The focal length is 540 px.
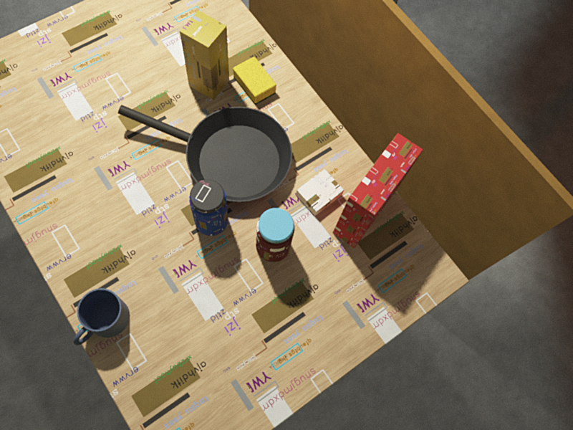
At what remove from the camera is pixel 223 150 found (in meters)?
1.269

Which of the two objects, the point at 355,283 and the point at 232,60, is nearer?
the point at 355,283

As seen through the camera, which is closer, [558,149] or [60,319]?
[60,319]

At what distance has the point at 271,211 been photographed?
1073mm

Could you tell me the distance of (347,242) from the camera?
3.970 feet

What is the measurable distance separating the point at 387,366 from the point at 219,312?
3.183ft

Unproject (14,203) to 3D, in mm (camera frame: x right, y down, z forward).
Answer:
(-599, -26, 1193)

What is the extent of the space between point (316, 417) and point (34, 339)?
99.8 cm

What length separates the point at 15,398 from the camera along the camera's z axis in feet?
5.861

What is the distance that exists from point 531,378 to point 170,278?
143.0 centimetres

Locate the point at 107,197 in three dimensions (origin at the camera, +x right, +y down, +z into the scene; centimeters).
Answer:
(-40.2, -3.9, 121.2)

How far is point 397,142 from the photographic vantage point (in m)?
1.072

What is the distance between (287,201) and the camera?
48.78 inches

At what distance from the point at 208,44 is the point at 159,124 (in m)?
0.214

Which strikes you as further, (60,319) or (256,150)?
(60,319)

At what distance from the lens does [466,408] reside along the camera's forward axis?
6.149 ft

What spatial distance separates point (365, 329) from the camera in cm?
114.8

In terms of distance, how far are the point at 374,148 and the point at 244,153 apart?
0.515 metres

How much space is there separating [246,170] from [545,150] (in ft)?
5.113

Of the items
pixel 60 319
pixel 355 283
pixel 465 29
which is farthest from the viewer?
pixel 465 29

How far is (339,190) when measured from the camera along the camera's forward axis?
4.021ft

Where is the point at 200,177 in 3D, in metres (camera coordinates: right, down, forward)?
(-0.194, -0.085, 1.228)

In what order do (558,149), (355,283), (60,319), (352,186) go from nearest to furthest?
(355,283)
(352,186)
(60,319)
(558,149)
